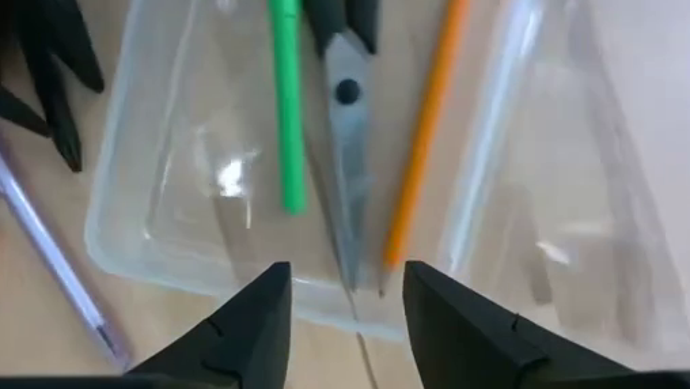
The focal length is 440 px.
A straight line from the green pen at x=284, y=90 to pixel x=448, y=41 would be 7.2 centimetres long.
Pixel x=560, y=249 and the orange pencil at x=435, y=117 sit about 8.1 centimetres from each other.
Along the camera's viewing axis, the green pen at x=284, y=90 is 17.3 centimetres out.
